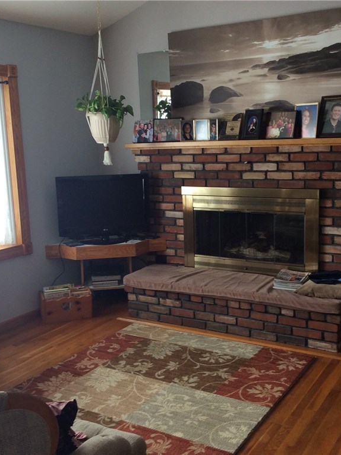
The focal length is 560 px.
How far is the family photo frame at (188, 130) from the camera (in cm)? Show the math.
Opposite edges: (187, 120), (187, 140)
Actual size ≈ 17.1 cm
Apparent size = 140 - 120 = 20 px
Distance = focal length * actual size / apparent size = 560 * 17.1 / 20 = 478.8 cm
